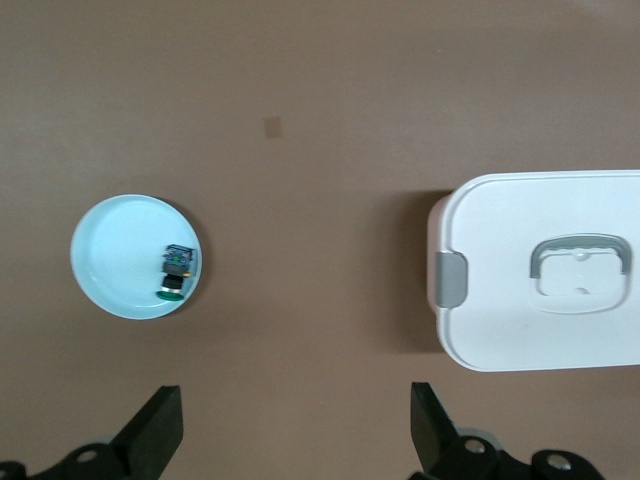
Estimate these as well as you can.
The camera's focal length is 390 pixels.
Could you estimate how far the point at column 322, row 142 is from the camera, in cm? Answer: Estimated at 57.1 cm.
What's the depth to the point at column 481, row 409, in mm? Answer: 635 mm or so.
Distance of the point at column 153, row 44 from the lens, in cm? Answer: That's 54.4 cm.
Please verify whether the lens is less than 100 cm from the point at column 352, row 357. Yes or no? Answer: Yes.
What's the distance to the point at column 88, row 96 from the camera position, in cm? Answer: The depth is 54.9 cm.
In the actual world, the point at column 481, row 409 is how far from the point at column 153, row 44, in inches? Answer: 29.7 in
